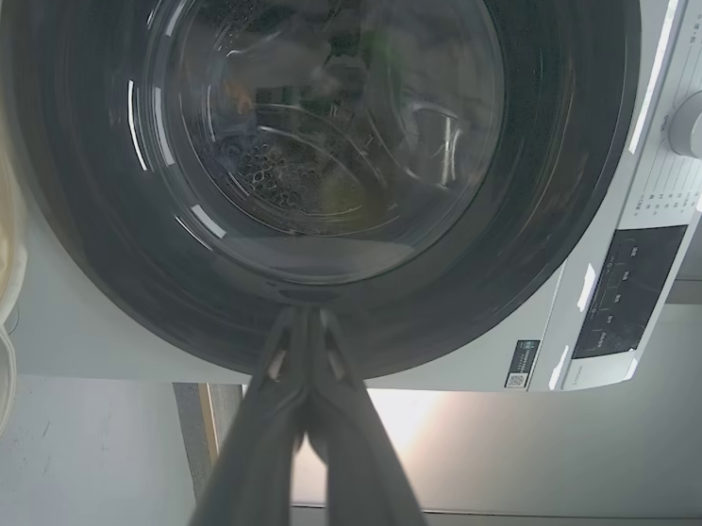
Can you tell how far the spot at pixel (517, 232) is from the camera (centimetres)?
41.8
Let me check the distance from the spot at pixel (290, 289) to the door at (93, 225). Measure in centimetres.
18.5
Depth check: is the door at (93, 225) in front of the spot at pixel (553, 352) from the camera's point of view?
yes
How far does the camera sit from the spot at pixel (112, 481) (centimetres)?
105.9
